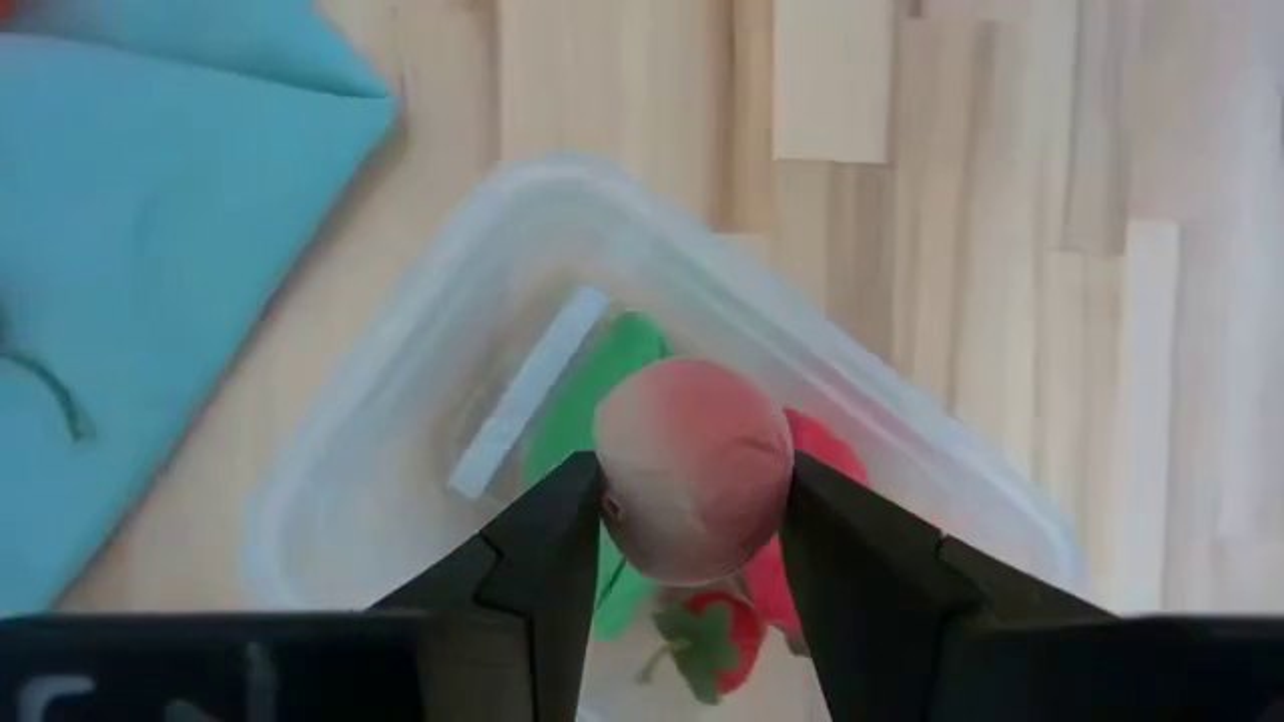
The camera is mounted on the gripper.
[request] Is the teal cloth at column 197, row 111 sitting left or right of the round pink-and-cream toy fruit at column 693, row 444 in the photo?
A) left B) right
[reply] A
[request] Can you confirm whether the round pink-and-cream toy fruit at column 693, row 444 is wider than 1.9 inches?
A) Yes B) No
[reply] B
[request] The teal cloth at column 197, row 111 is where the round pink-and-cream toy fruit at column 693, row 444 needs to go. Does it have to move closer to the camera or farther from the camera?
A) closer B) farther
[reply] B
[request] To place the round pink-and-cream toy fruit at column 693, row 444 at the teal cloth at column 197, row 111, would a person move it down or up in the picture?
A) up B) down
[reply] A
